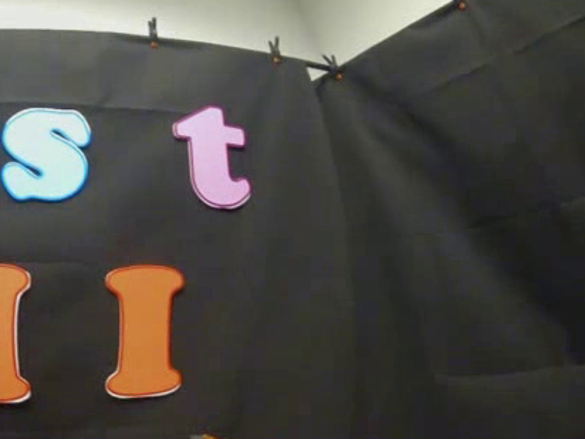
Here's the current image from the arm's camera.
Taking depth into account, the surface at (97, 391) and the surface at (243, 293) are 40.5 centimeters apart.
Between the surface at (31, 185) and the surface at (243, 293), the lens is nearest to the surface at (31, 185).
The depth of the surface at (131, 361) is 83.3 centimeters.
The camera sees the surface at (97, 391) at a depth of 78.0 centimeters.
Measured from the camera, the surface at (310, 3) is 188.9 centimeters away.
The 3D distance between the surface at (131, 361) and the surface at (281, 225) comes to 52.5 centimeters.
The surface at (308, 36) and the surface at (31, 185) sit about 147.5 centimeters from each other.
